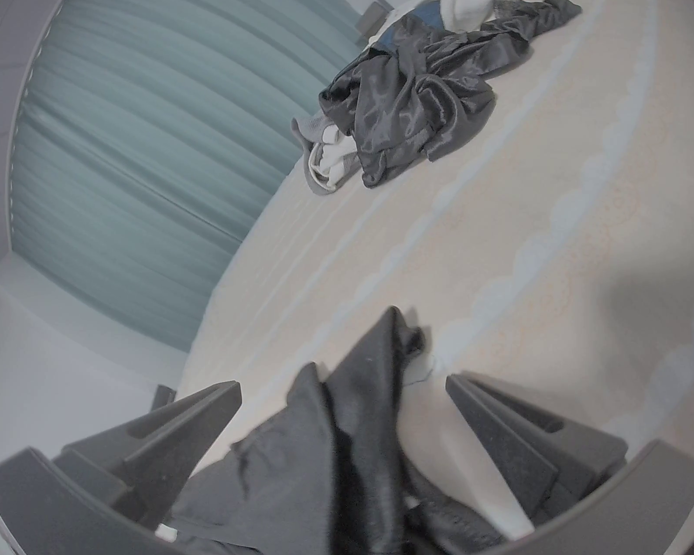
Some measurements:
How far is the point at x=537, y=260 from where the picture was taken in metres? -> around 0.085 m
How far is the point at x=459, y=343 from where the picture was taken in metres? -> around 0.098 m
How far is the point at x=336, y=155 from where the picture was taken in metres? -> around 0.292 m
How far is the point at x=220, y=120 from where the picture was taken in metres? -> around 1.081 m
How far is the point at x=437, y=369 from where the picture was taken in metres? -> around 0.101 m
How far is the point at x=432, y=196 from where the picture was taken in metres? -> around 0.160 m
